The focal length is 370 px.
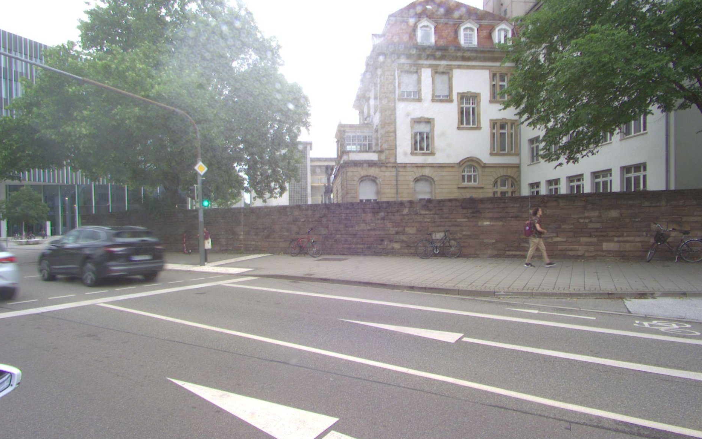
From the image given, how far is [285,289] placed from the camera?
30.4ft

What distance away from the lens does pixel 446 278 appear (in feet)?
33.0

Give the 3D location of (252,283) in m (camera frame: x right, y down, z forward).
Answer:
(-2.76, 1.72, 10.27)

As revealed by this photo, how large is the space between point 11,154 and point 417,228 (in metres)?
19.0

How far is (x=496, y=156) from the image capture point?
31.8 metres

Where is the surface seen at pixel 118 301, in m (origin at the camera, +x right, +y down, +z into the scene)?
(-4.80, 1.64, 7.58)

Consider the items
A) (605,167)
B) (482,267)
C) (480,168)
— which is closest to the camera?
(482,267)

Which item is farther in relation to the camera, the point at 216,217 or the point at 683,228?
the point at 216,217

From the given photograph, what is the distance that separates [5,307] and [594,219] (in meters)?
16.3

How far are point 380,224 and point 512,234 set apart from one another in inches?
204

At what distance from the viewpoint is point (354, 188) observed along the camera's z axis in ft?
99.8

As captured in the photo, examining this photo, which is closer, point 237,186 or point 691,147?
point 691,147

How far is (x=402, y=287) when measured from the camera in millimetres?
9236

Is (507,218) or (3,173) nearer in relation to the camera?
(507,218)

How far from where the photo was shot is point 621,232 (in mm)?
12550

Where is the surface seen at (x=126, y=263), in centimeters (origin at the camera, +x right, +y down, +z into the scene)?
(-569, 108, 936)

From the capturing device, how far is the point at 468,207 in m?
14.4

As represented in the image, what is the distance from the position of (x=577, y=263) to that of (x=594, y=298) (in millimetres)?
4807

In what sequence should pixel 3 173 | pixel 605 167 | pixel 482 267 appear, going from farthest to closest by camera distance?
pixel 605 167, pixel 3 173, pixel 482 267

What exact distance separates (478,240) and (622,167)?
13.5 m

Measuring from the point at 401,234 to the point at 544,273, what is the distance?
6.08 meters

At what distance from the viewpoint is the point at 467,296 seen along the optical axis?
8.44m

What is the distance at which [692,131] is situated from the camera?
1835 cm
